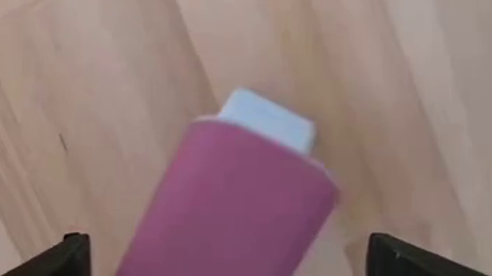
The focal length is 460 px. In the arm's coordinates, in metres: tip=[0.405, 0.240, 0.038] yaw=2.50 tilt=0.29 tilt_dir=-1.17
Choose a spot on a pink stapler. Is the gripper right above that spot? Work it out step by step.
Pink stapler: at (203, 273)
Going straight down, the gripper lands at: (234, 258)
Error right in the picture ~ 0.001 m
Error up in the picture ~ 0.011 m, after correcting for the viewing angle (in raw pixels, the point is below the landing spot)
Picture right, in the arm's axes = (cos(yaw), sin(yaw)) = (cos(2.50), sin(2.50)) = (-0.801, 0.598)
Picture up, in the arm's axes = (-sin(yaw), cos(yaw)) = (-0.598, -0.801)
Move = error right * picture right + error up * picture up = 0.001 * (-0.801, 0.598) + 0.011 * (-0.598, -0.801) = (-0.007, -0.008) m
Target = tip + move = (0.405, 0.240) + (-0.007, -0.008) = (0.398, 0.232) m
Length of the move = sqrt((-0.007)**2 + (-0.008)**2) = 0.011 m
Lined up (within 0.02 m)? 0.011 < 0.02, so yes
